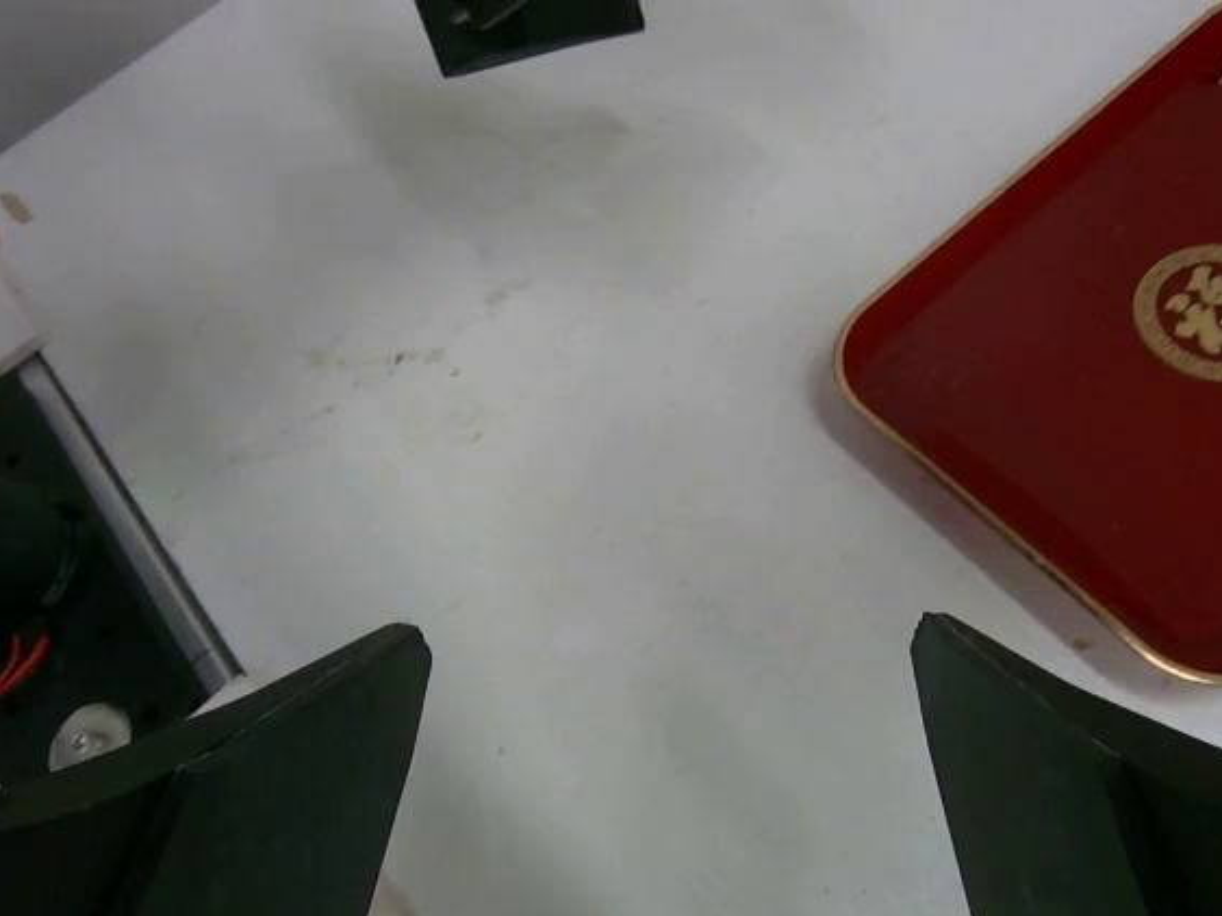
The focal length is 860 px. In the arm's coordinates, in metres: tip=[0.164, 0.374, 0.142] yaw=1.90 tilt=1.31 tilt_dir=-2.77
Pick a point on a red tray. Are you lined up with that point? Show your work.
Red tray: at (1134, 359)
Spot straight below the gripper: (749, 761)
Gap right in the picture: about 0.136 m
Gap up in the picture: about 0.127 m
Picture right, in the arm's axes = (cos(yaw), sin(yaw)) = (cos(1.90), sin(1.90)) = (-0.323, 0.946)
Picture up, in the arm's axes = (-sin(yaw), cos(yaw)) = (-0.946, -0.323)
Move = gap right * picture right + gap up * picture up = 0.136 * (-0.323, 0.946) + 0.127 * (-0.946, -0.323) = (-0.164, 0.088) m
New position = tip + move = (0.164, 0.374) + (-0.164, 0.088) = (0.000, 0.462) m
Length of the move = sqrt((-0.164)^2 + 0.088^2) = 0.186 m
Lined up (within 0.02 m)? 0.186 >= 0.02, so no
